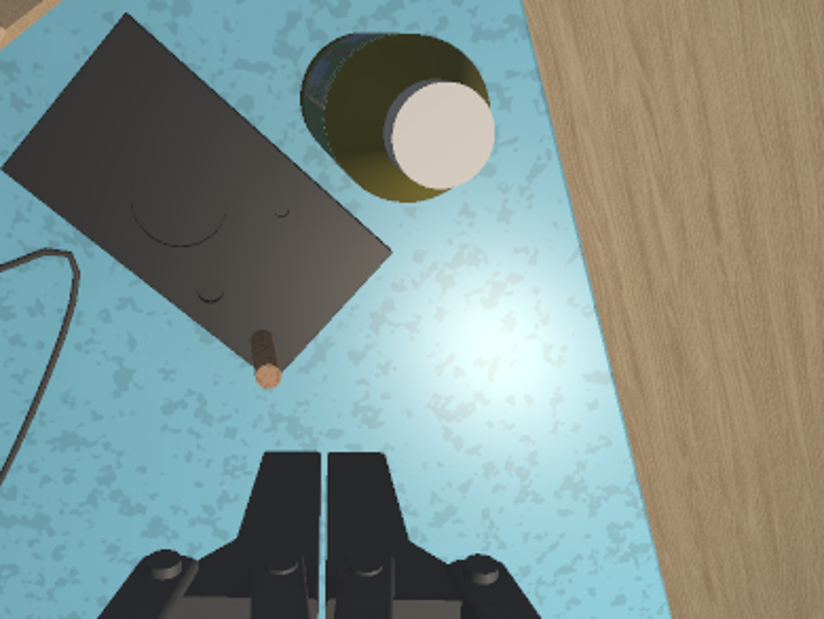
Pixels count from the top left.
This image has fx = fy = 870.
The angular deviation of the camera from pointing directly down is 22 deg.
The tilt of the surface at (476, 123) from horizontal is 0 deg.
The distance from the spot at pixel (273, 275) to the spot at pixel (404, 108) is 16 cm.
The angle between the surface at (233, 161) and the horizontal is 0 deg.
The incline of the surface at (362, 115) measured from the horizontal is 63 deg.
